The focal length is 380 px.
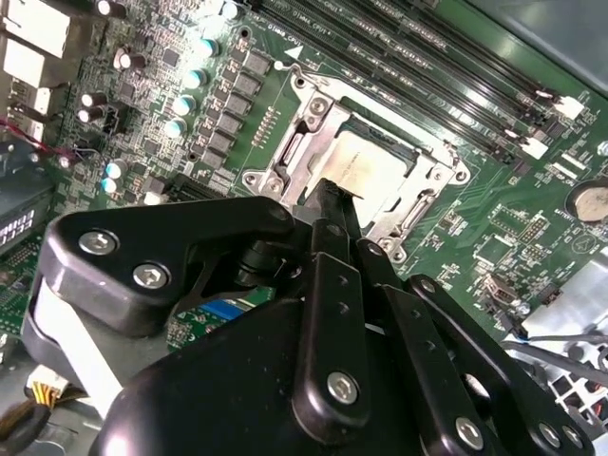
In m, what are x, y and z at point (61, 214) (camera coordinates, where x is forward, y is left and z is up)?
(0.218, 0.141, 0.006)

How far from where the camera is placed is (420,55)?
168mm

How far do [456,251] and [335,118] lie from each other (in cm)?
10.4

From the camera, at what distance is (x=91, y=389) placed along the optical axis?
7.0cm

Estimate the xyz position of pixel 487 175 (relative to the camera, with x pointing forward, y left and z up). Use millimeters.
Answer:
(193, -95, 26)

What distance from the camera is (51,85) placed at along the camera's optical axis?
0.543 feet

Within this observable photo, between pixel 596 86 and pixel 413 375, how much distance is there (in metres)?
0.169

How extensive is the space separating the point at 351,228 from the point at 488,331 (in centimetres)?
15.0

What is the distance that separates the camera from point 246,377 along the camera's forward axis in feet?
0.222

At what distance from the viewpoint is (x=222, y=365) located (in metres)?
0.068

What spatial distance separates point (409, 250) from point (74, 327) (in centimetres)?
17.8

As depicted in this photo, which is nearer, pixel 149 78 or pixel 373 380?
pixel 373 380

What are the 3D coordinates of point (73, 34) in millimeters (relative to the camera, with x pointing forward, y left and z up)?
(152, 93, 78)

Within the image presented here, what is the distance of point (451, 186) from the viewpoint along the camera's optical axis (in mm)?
197

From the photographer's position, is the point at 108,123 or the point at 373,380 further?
the point at 108,123

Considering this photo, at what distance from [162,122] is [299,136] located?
70 millimetres

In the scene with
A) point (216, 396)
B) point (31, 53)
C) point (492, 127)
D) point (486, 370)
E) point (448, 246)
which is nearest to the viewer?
point (216, 396)

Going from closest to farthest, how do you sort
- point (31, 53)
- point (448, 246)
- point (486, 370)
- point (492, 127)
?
point (486, 370)
point (31, 53)
point (492, 127)
point (448, 246)

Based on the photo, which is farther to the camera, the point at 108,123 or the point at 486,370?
the point at 108,123

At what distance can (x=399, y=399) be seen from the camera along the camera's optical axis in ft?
0.256

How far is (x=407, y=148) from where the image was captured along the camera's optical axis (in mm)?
185

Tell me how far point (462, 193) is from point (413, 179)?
0.031 meters

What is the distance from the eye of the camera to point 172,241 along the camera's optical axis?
86 millimetres
